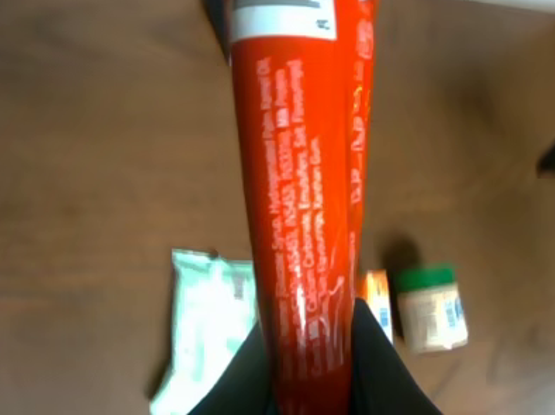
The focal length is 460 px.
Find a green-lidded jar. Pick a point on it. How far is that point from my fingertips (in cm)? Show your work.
Where the fingertips would meet: pixel (304, 324), depth ≈ 9.5 cm
Green-lidded jar: pixel (435, 331), depth ≈ 46.4 cm
Forward = object depth − fingertip depth = 46.4 − 9.5 = 36.9 cm
Right of the fingertips ≈ 13.0 cm
Down from the fingertips ≈ 13.8 cm
Straight-line distance = √(forward² + right² + down²) = √(36.9² + 13.0² + 13.8²) = 41.5 cm
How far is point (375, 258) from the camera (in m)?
0.527
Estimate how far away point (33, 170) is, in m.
0.387
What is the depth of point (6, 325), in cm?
34.4
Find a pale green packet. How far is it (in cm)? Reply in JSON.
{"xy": [213, 322], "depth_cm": 39.8}
